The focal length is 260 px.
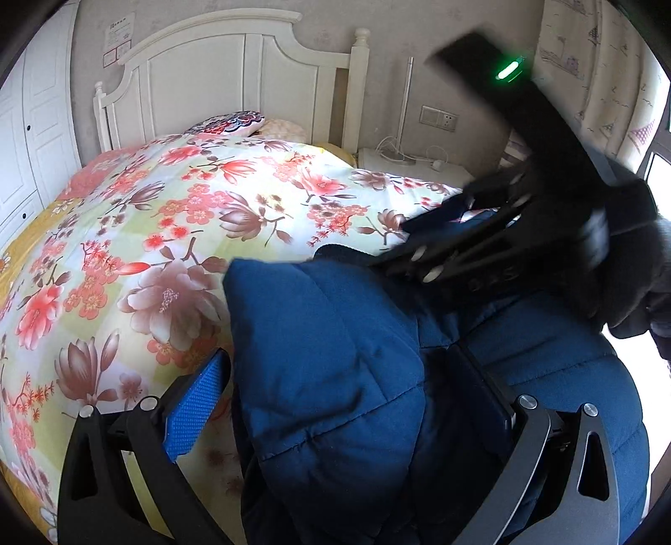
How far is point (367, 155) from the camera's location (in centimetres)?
97.3

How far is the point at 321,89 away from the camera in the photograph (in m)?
0.86

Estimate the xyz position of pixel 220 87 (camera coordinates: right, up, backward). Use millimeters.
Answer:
(-520, 844, -829)

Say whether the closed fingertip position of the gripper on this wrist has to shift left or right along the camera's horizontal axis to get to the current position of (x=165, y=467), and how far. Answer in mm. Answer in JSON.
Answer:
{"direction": "left", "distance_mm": 42}

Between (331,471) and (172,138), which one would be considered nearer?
(331,471)

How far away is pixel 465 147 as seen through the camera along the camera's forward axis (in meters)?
1.00

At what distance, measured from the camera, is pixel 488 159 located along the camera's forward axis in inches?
40.14

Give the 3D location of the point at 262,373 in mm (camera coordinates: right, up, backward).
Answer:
(-28, -36, -88)

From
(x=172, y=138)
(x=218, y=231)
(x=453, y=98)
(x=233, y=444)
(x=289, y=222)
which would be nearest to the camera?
(x=233, y=444)

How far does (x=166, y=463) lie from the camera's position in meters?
0.04

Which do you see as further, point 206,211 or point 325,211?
point 325,211

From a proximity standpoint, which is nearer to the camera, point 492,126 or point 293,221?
point 293,221

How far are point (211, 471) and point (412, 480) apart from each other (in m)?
0.12

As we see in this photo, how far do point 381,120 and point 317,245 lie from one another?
0.96m

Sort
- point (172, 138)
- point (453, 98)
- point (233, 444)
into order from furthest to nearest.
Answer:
point (453, 98) > point (172, 138) > point (233, 444)

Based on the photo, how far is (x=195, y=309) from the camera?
171 mm

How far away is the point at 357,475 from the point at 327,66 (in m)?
1.16

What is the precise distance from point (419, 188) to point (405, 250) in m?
0.34

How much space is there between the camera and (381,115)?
943 mm

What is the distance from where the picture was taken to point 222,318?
18.0cm

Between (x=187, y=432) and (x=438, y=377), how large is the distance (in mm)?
104

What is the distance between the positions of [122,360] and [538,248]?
23.6 cm

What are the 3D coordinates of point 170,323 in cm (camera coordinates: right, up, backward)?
(-11.8, -3.2, -15.4)

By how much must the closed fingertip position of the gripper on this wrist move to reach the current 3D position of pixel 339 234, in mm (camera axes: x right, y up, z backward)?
(2, 84, -165)

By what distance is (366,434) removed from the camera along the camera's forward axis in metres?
0.08

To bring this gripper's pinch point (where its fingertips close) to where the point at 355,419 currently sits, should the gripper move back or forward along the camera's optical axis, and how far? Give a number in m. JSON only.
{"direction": "back", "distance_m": 0.048}

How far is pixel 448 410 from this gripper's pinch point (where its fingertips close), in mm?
65
